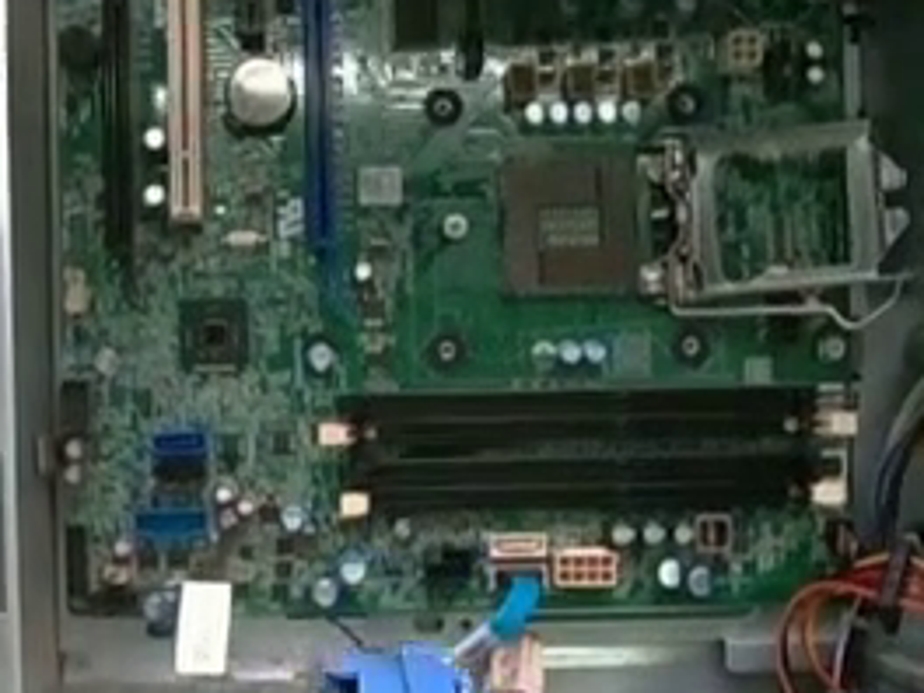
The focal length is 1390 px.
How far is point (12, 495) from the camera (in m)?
0.274
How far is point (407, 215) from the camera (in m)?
0.426
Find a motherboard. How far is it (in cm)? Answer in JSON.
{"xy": [477, 215], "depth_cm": 42.7}
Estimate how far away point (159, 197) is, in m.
0.415
